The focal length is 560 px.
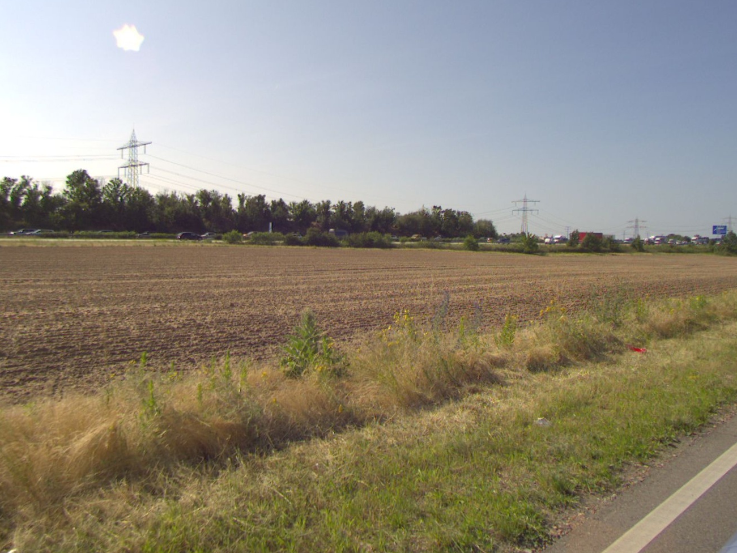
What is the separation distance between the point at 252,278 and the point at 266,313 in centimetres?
1235

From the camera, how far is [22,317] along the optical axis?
11.3 meters

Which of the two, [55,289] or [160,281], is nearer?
[55,289]

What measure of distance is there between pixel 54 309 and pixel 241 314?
4.50 m

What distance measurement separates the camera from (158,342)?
9.33 m

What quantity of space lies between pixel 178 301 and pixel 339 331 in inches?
240

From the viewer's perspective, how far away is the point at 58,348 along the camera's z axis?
28.1ft

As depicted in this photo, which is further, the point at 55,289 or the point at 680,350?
the point at 55,289

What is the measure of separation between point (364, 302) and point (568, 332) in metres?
8.18

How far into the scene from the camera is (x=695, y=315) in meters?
12.3

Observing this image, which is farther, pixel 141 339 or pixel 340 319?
pixel 340 319

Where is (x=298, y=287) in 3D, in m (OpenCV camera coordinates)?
(-2.61, 0.39, 20.55)

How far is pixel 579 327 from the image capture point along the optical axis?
8.52m

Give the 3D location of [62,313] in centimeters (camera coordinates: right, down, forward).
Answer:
(-686, 82, 1200)

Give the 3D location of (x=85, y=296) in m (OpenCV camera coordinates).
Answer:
(-8.15, 0.58, 15.48)

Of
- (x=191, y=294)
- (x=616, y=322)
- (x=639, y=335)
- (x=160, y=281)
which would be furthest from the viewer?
(x=160, y=281)

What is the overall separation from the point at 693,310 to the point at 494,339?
6053 millimetres

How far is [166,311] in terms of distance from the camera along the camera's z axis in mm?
13003

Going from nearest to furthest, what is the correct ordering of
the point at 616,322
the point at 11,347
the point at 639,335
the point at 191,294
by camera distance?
the point at 11,347
the point at 639,335
the point at 616,322
the point at 191,294

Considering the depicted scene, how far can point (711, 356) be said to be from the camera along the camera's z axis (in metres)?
8.67

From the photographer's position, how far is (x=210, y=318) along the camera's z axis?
1202 centimetres

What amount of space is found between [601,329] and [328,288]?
12415 mm

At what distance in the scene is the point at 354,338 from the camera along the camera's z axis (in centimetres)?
1071
